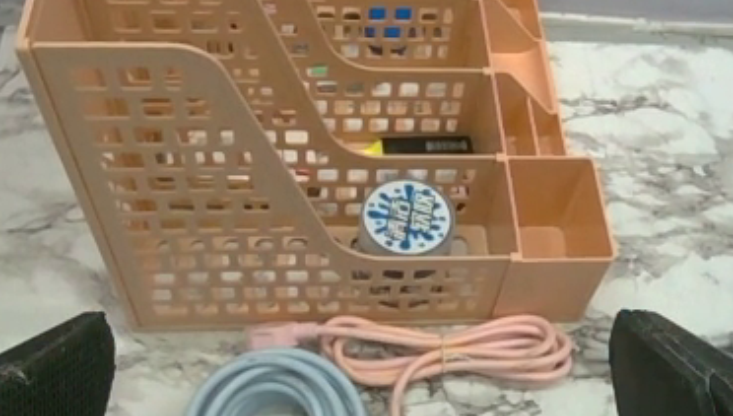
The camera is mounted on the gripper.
| far object point column 95, row 117 vs point column 633, row 48 | point column 633, row 48 |
| farther object (point column 572, row 184 | point column 732, row 30) | point column 732, row 30 |
| point column 499, row 280 depth estimate | 0.561 meters |
| depth at point column 328, row 288 | 0.561 meters |
